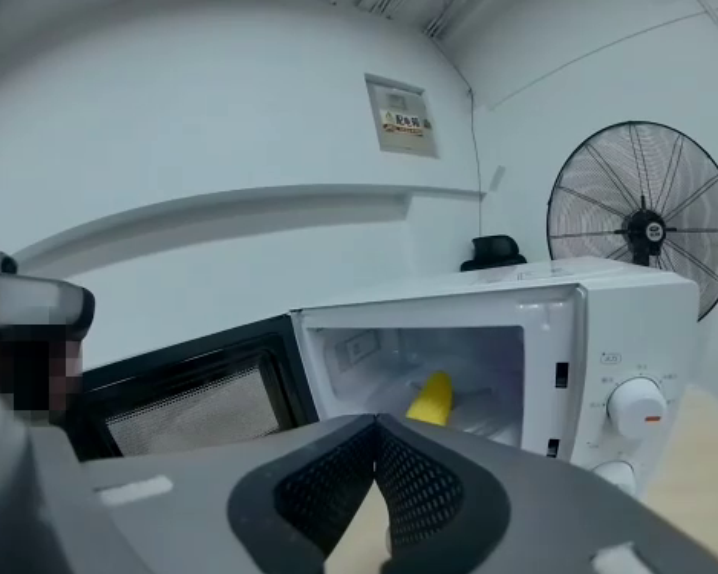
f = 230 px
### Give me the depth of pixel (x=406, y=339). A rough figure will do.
54 cm.

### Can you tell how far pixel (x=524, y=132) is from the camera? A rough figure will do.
116 cm.

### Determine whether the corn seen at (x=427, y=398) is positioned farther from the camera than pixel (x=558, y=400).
Yes.

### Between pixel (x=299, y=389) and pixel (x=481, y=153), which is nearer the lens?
Pixel (x=299, y=389).

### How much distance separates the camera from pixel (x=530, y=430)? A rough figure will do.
16 cm.

